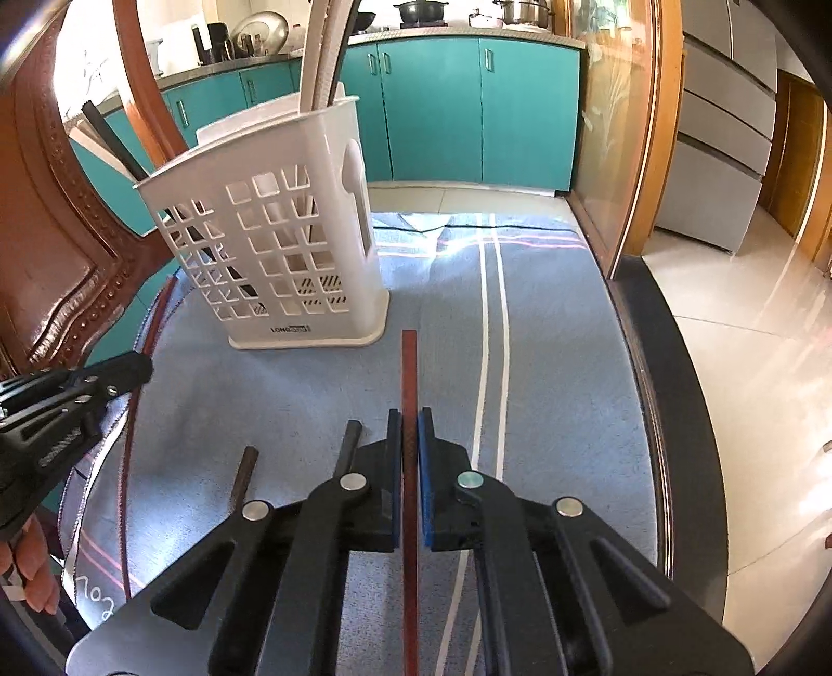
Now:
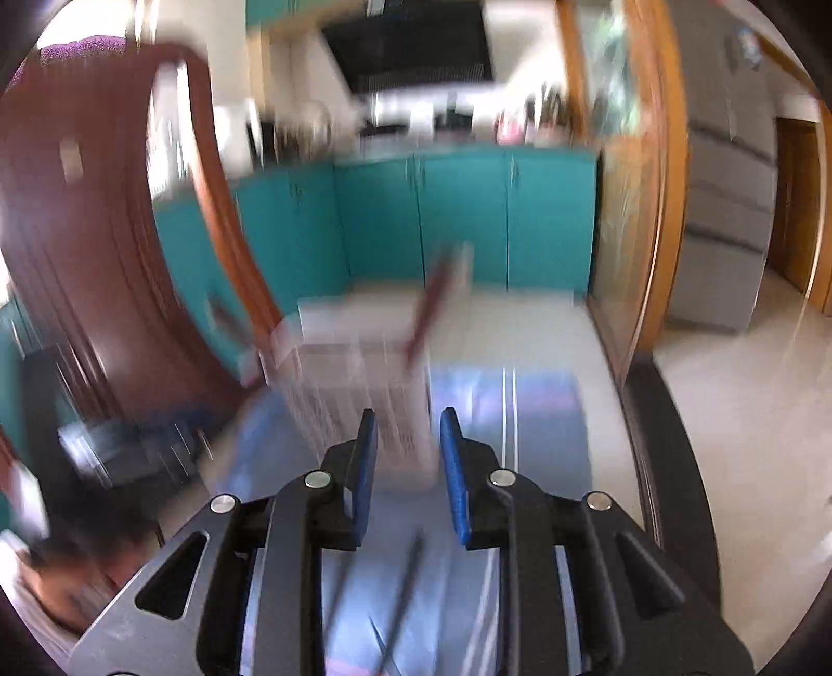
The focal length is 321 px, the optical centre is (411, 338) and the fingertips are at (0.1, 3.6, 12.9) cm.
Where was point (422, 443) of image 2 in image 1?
[353, 275]
